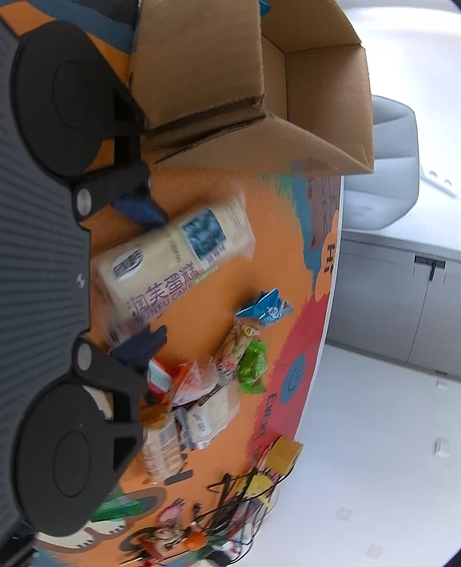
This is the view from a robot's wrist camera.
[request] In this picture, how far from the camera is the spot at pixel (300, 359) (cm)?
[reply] The camera is 43.1 centimeters from the spot at pixel (300, 359).
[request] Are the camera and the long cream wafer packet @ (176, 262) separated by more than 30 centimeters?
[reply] no
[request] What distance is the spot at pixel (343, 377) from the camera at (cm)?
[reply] 143.5 centimeters, roughly.
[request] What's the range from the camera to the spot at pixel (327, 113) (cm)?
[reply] Approximately 21.8 centimeters.
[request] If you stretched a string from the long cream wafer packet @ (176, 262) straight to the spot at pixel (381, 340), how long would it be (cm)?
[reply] Around 195.5 centimeters.
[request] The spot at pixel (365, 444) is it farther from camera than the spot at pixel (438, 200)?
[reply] no
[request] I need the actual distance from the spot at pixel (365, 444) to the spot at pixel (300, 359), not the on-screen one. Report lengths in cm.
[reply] It's about 86.6 centimeters.
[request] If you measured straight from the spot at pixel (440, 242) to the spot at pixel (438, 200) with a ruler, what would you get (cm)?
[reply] Straight line: 28.1 centimeters.
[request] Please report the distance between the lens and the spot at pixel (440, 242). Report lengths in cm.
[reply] Maybe 128.8 centimeters.
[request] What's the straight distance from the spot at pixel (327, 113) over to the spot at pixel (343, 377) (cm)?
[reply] roughly 157.2 centimeters
